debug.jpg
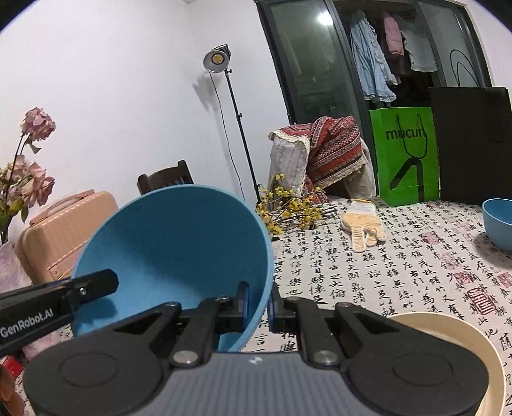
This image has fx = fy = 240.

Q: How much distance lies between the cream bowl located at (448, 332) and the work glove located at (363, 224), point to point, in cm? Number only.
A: 35.4
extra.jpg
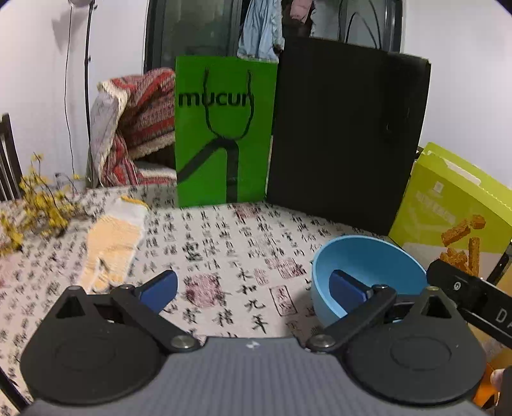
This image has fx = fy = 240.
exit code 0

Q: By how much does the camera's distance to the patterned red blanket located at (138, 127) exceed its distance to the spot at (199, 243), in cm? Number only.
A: 46.7
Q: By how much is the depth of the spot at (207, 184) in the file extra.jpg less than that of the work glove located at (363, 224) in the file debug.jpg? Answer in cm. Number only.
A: 6.7
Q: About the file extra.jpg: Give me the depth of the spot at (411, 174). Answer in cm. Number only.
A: 35.2
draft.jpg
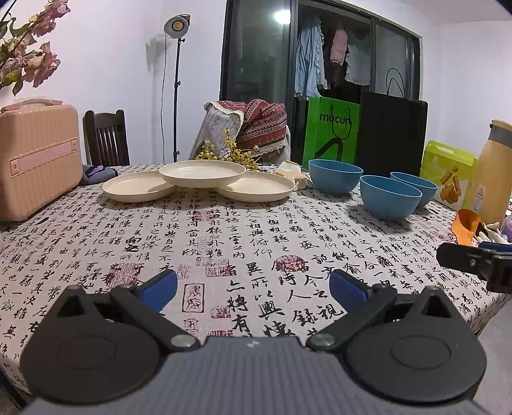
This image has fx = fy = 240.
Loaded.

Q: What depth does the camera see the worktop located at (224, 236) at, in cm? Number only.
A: 37.3
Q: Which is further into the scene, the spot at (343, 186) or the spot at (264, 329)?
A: spot at (343, 186)
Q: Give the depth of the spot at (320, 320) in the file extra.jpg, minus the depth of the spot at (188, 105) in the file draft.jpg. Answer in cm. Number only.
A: -160.4
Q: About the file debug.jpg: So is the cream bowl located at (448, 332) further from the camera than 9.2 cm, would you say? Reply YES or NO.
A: YES
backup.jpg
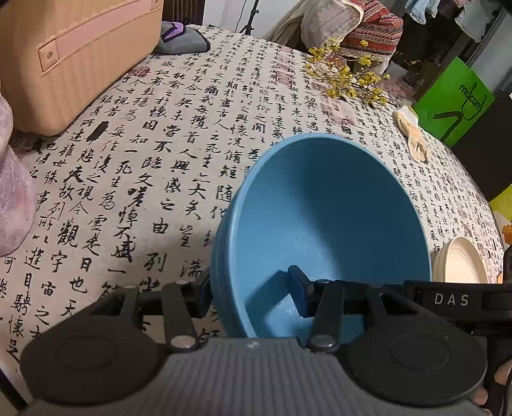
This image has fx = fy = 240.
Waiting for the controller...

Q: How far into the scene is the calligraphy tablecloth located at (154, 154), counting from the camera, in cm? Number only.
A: 26.2
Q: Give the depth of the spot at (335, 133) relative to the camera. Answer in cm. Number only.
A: 38.8
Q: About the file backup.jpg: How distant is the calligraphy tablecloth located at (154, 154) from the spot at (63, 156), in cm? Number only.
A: 12.9
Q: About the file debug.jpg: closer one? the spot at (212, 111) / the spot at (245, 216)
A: spot at (245, 216)
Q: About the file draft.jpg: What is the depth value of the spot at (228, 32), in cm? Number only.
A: 176.9
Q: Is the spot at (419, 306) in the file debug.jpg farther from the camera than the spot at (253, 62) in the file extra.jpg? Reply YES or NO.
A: NO
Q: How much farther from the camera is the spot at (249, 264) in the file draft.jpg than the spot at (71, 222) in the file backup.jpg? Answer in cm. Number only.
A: 11.2
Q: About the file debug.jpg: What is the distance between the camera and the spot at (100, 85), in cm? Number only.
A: 71.5
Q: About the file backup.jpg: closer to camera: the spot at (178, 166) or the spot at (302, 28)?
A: spot at (178, 166)
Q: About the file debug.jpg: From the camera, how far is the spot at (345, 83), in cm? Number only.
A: 171.7
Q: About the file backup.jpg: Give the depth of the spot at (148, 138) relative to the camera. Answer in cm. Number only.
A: 27.1
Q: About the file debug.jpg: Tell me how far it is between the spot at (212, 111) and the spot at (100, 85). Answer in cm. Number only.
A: 120.5
